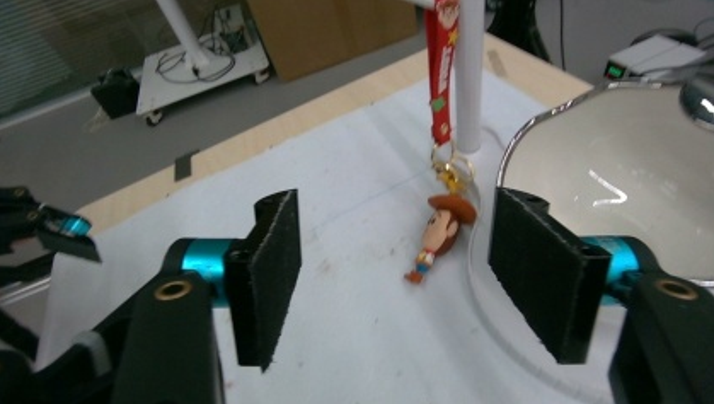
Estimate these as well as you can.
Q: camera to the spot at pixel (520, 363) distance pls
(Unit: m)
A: Roughly 0.221 m from the viewpoint.
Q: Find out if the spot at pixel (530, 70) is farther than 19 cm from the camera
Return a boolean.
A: true
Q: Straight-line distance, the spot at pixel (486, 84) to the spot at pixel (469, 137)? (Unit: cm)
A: Estimated: 12.9 cm.
